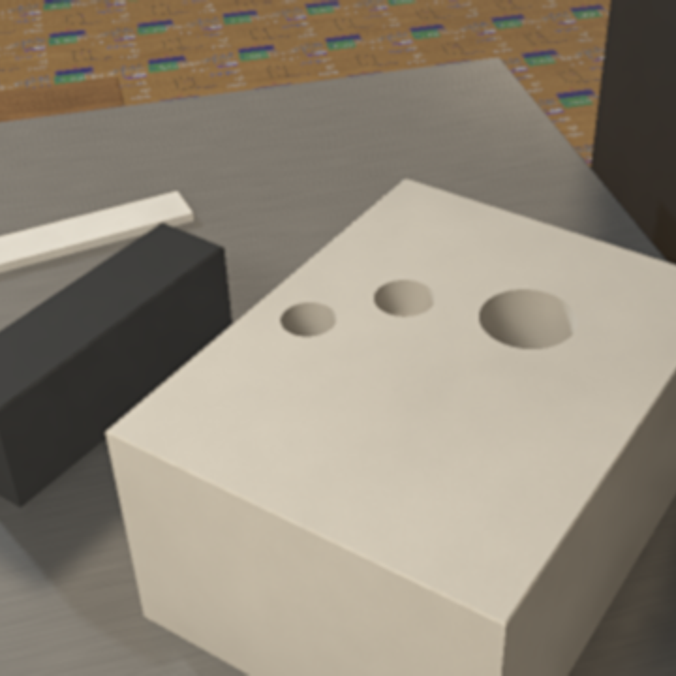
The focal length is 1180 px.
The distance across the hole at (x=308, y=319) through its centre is 16 millimeters.
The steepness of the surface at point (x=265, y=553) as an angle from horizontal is 90°.
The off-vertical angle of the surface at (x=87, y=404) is 0°.
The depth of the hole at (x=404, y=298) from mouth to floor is 12 millimeters.
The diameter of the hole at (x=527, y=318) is 27 millimeters.
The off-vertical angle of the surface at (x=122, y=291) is 90°.
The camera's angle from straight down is 51°.
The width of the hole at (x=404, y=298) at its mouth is 18 millimeters.
